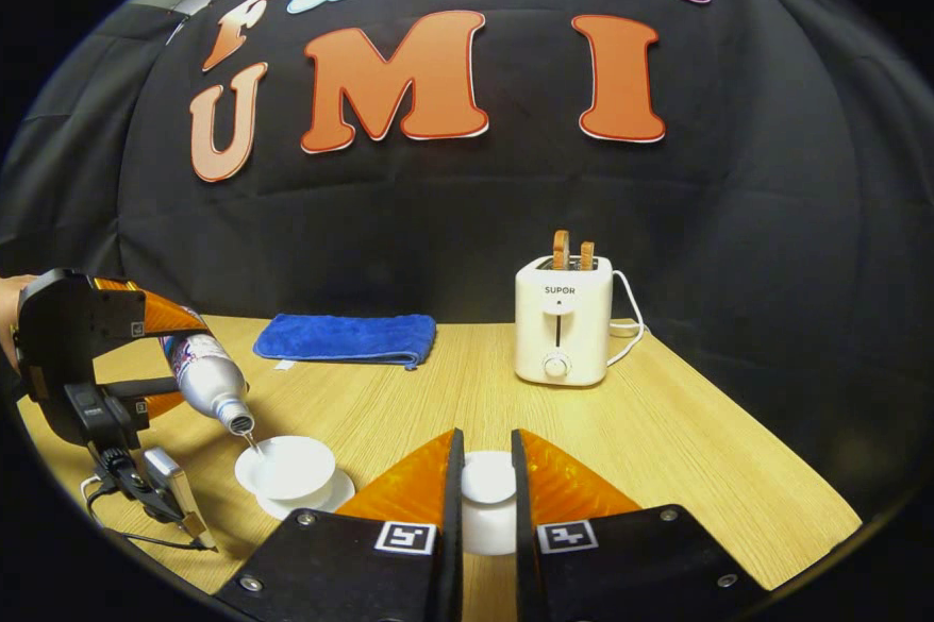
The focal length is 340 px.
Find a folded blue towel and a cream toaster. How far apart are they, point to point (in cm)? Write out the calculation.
Folded blue towel: pixel (344, 339), depth ≈ 57.0 cm
Cream toaster: pixel (563, 320), depth ≈ 39.4 cm
Difference in the image plane ≈ 35.1 cm
Depth difference = 57.0 − 39.4 = 17.6 cm
Distance = √(difference in the image plane² + depth difference²) = √(35.1² + 17.6²) = 39.3 cm
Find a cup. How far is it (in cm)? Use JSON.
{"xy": [288, 467], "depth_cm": 18.2}
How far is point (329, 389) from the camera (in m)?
0.420
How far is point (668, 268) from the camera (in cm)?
57.7
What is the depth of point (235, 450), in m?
0.254
